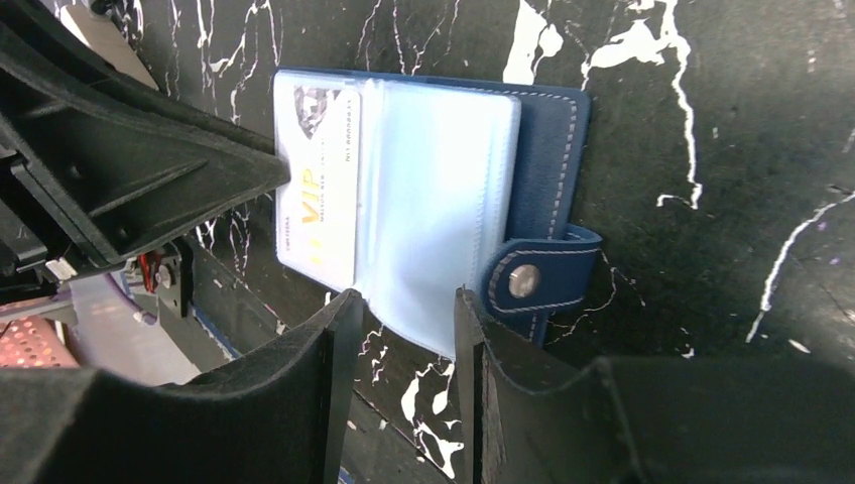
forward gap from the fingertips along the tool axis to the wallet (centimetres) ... 3.0
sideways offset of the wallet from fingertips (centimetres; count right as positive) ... 0.7
